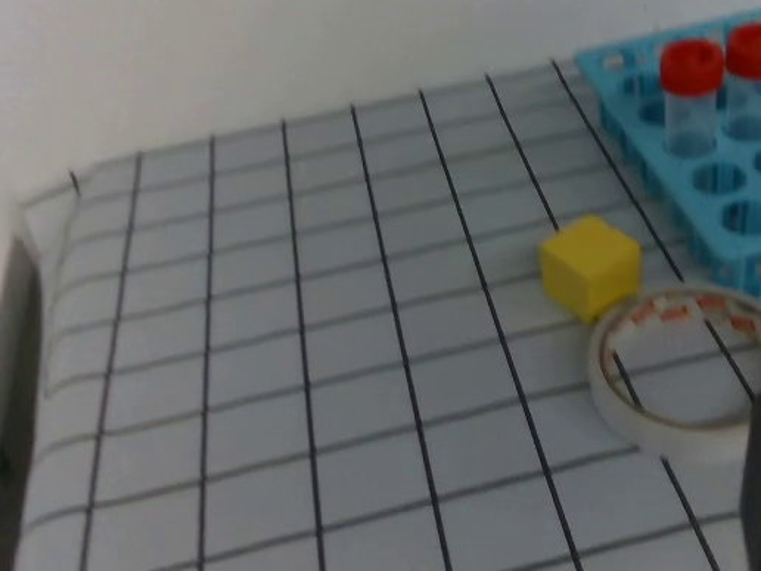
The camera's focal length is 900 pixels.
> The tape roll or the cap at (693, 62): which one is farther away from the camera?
the cap
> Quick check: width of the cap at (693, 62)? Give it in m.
about 0.029 m
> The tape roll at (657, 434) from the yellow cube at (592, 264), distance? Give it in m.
about 0.091 m
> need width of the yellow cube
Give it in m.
about 0.053 m
